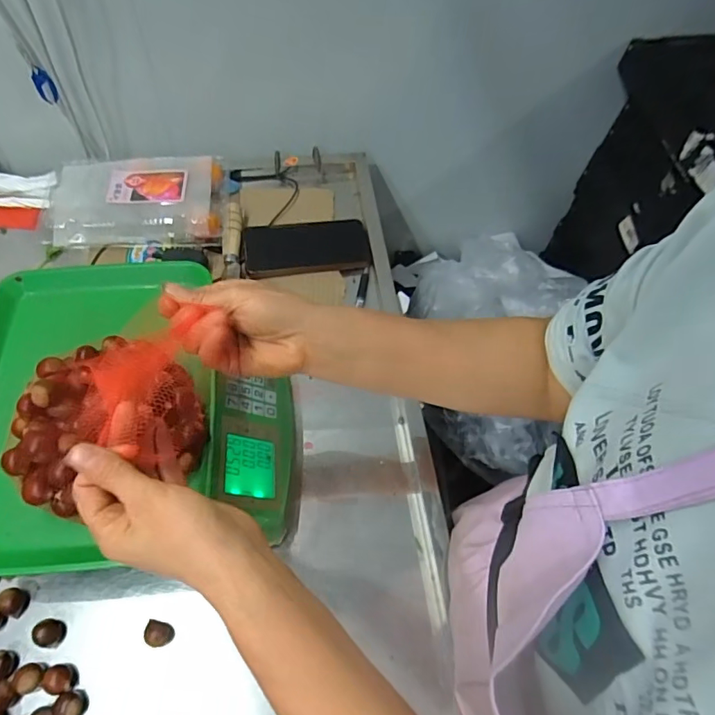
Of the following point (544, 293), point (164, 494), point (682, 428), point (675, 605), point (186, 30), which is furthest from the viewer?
point (544, 293)

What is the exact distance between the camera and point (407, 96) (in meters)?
0.899

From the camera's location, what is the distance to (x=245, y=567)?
252mm

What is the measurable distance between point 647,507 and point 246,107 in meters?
0.843

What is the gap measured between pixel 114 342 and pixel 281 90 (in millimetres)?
585

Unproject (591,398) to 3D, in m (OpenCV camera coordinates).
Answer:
(0.139, 0.026, 0.318)

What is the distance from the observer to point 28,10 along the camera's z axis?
52.0 cm

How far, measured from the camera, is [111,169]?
64.0 centimetres

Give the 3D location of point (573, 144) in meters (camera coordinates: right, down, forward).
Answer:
(0.360, -0.358, 0.906)

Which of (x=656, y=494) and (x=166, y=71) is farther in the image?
(x=166, y=71)

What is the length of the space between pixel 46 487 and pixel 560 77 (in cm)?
86.4

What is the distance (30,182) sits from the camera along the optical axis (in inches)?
25.56

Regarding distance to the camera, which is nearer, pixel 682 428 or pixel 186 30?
pixel 682 428

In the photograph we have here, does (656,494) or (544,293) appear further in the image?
(544,293)

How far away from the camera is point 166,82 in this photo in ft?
2.435

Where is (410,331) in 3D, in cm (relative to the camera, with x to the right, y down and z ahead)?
(3.8, -1.9, 38.7)

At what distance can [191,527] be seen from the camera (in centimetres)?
25.2

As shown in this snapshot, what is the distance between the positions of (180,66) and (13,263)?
373 mm

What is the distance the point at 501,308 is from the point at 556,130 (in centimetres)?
30.7

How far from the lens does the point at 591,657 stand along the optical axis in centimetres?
24.4

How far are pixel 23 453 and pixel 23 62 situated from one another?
493 mm

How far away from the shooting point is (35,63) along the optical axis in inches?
22.49

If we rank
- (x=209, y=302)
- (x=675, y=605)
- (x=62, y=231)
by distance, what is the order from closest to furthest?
(x=675, y=605) → (x=209, y=302) → (x=62, y=231)
